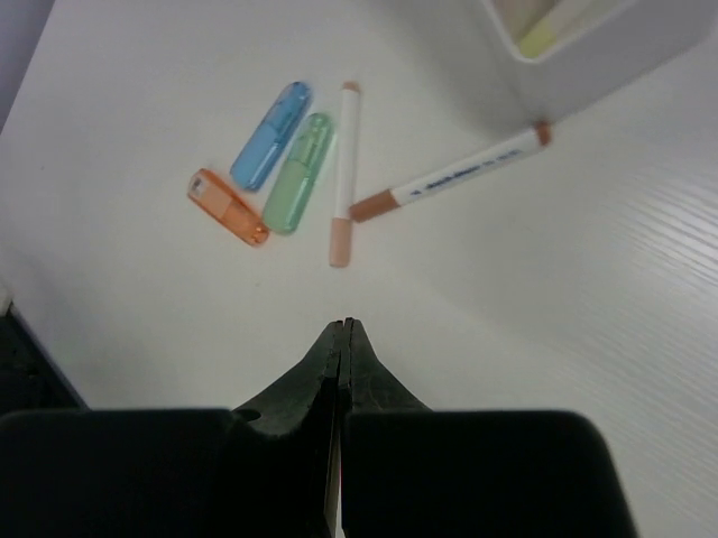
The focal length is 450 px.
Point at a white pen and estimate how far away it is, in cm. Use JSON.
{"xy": [530, 140], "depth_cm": 23.2}
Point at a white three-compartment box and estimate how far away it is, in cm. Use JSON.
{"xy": [636, 34], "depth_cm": 17.9}
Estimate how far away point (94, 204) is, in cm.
41.9
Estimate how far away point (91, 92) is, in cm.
44.0
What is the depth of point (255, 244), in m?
0.316
